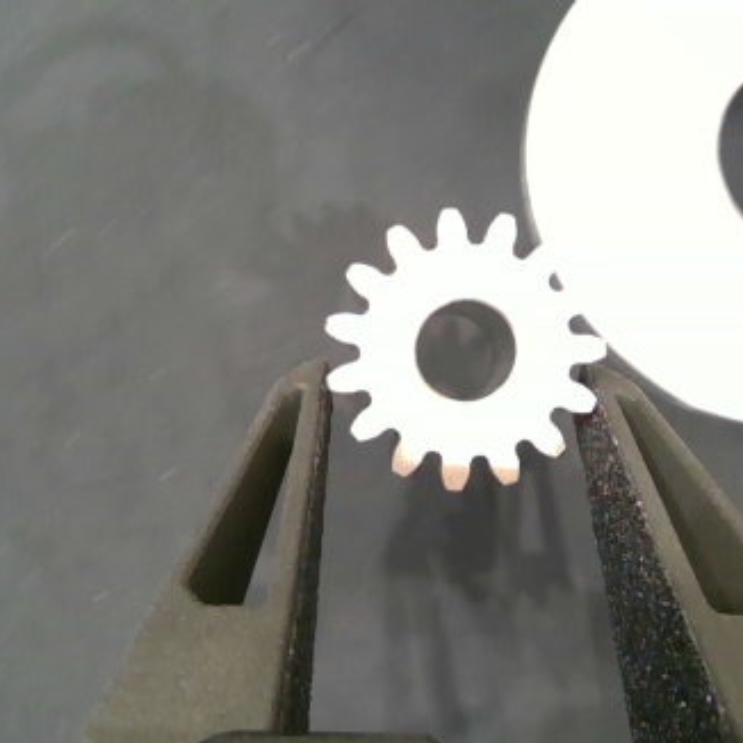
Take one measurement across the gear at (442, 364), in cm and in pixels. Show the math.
True span: about 3.6 cm
Opposite edges: (352, 430), (551, 285)
Apparent span = sqrt((551 - 352)^2 + (430 - 285)^2) = 246 px
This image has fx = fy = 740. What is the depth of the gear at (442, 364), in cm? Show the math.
Distance = focal length * true span / apparent span = 740 * 3.6 / 246 = 10.8 cm
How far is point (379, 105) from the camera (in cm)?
19.2
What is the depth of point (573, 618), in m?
0.191
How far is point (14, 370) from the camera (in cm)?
18.3
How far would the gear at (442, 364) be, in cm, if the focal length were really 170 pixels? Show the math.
Distance = focal length * true span / apparent span = 170 * 3.6 / 246 = 2.5 cm
